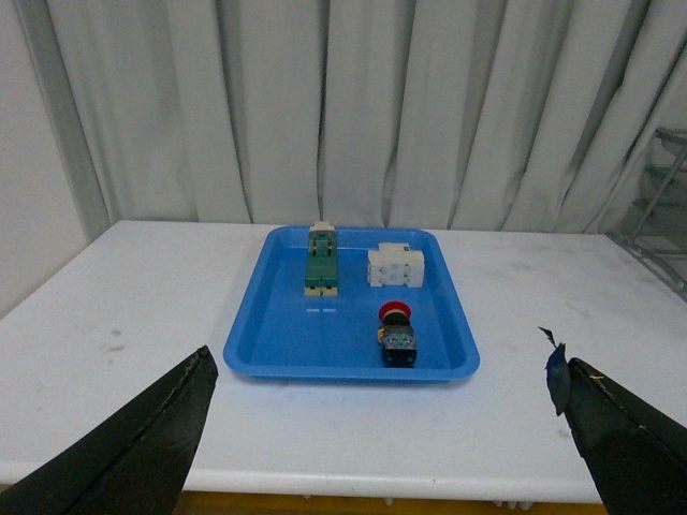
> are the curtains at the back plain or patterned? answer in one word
plain
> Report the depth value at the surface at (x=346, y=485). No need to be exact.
about 0.36 meters
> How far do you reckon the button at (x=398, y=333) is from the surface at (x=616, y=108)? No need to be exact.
about 0.49 meters
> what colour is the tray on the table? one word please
blue
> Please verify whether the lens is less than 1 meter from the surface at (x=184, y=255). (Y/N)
Y
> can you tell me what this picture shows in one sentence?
a blue tray holding a green and cream block, a white block and a red-topped push button sits on a white table in front of pale curtains, with dark gripper fingers at the lower edges.
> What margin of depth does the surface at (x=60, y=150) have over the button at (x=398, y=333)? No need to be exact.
about 0.17 meters
